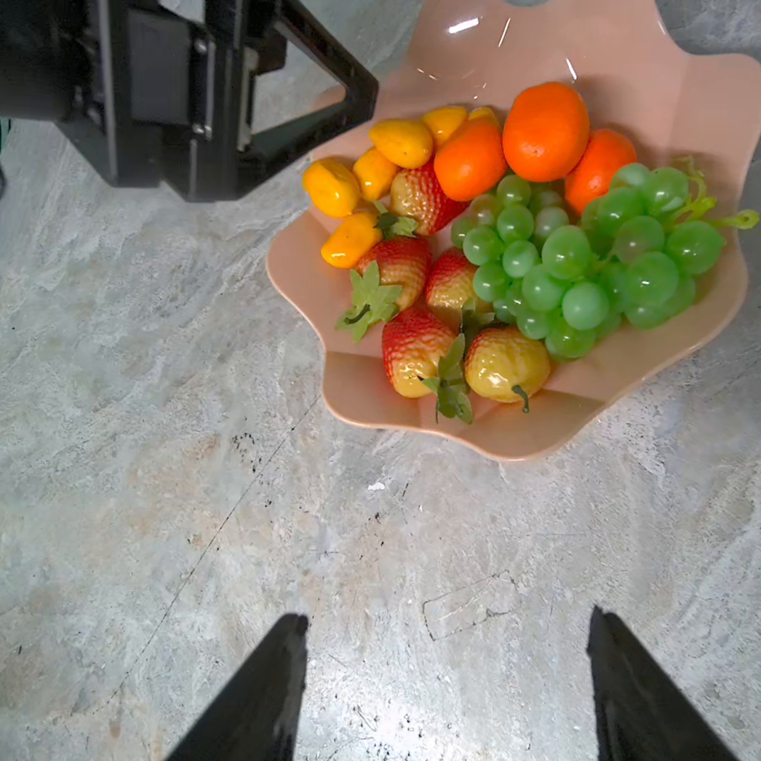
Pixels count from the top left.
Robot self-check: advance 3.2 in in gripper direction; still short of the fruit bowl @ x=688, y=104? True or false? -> true
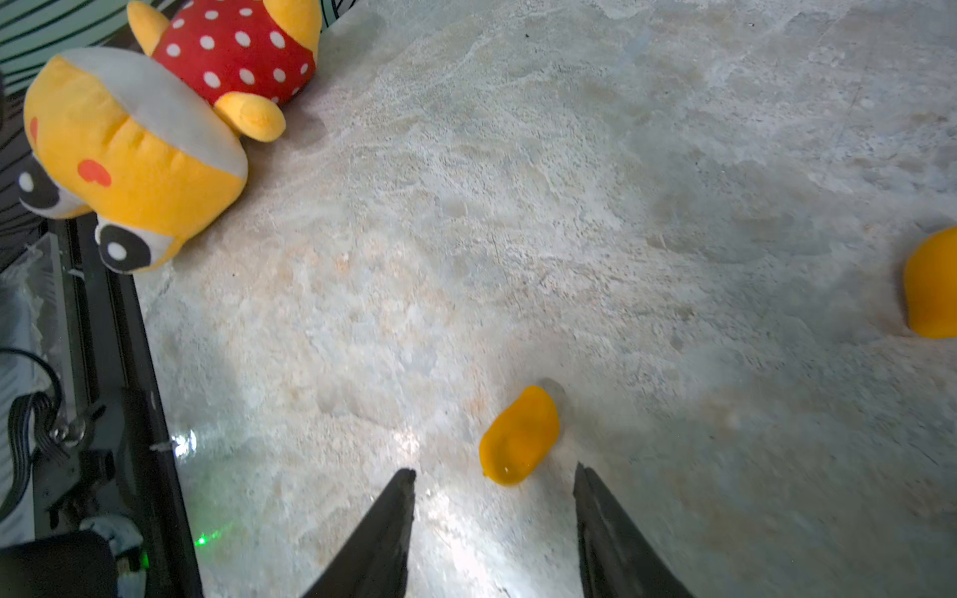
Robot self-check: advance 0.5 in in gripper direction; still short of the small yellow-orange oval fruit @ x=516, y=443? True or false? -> true
